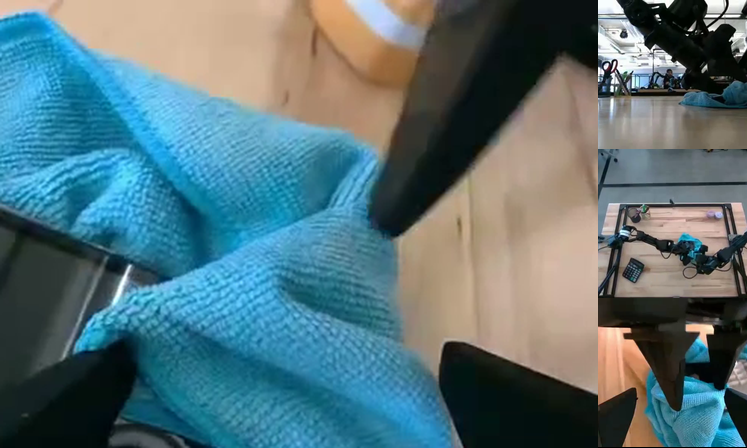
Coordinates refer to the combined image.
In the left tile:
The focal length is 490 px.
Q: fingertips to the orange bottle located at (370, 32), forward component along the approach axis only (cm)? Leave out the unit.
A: 13.5
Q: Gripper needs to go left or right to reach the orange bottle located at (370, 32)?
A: right
